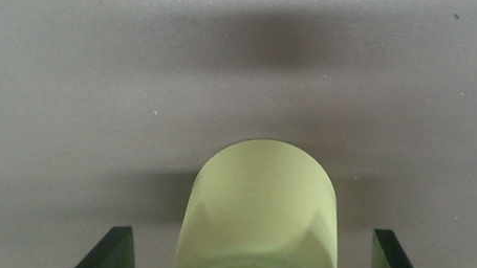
1. What is the current distance between the fingertips and the yellow cup @ (256, 260), in cm? Format: JSON
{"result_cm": 4.0}
